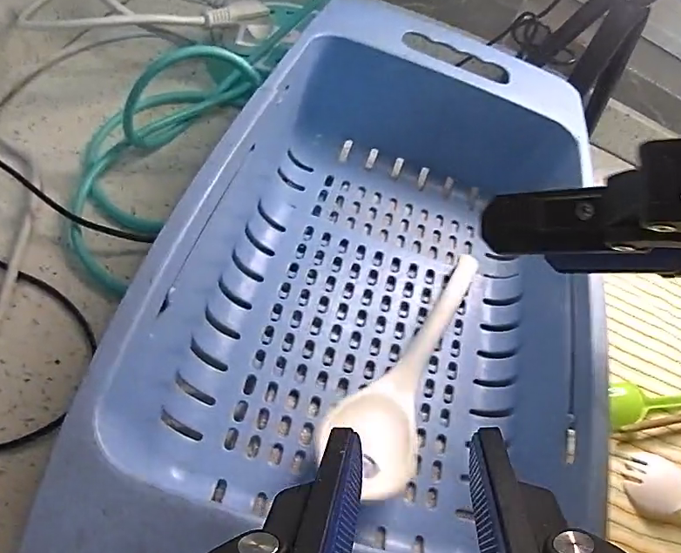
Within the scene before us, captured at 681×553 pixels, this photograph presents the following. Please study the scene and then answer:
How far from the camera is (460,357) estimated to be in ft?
0.884

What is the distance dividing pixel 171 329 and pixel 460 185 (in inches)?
8.63

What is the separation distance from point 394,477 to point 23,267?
0.717 ft

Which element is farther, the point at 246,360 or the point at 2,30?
the point at 2,30

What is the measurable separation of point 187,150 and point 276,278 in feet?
0.390

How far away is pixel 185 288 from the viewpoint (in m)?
0.202

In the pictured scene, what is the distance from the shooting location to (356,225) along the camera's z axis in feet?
1.013

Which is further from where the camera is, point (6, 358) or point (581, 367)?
point (6, 358)

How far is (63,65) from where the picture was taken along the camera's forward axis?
1.167 ft

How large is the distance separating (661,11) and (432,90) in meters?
0.352

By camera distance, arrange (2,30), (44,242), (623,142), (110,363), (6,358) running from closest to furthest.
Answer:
(110,363), (6,358), (44,242), (2,30), (623,142)

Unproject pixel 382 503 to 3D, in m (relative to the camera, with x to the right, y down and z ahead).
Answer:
(0.016, 0.098, 0.218)

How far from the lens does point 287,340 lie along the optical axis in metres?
0.260

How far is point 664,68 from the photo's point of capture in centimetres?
43.3

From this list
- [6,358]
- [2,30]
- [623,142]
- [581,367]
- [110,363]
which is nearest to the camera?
[110,363]

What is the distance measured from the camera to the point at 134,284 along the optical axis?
0.172 meters

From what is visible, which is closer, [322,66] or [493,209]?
[493,209]

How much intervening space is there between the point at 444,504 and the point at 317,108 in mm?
237

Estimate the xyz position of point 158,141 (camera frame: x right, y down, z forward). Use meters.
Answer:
(-0.115, -0.084, 0.316)

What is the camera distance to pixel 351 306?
0.904ft

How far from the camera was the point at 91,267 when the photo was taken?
259 mm

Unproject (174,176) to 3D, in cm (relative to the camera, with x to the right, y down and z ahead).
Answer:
(-10.3, -6.1, 31.5)

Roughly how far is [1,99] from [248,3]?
0.620 ft
